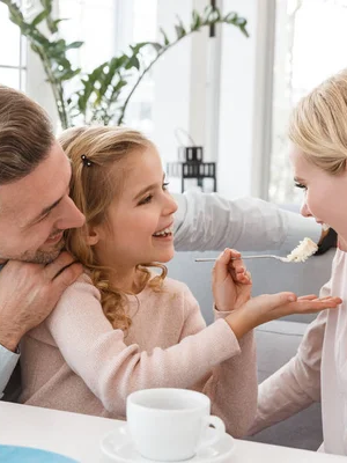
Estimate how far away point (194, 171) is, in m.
4.13
